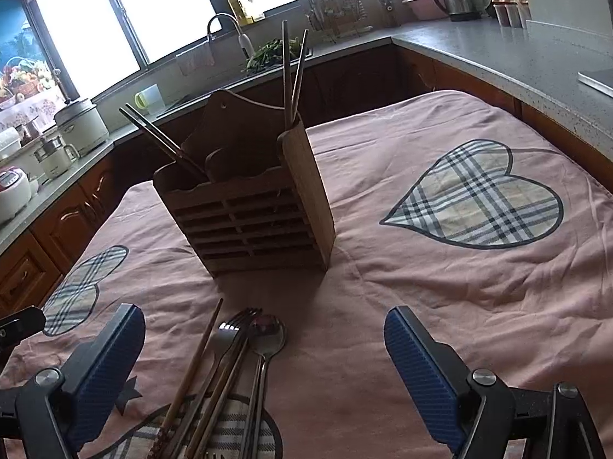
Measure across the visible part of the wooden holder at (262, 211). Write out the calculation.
Actual size ≈ 18.6 cm
Opposite edges: (210, 98), (267, 268)
Apparent size = √((267 − 210)² + (268 − 98)²) = 179 px
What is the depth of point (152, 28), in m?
1.96
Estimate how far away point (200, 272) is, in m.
0.40
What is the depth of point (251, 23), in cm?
168.5
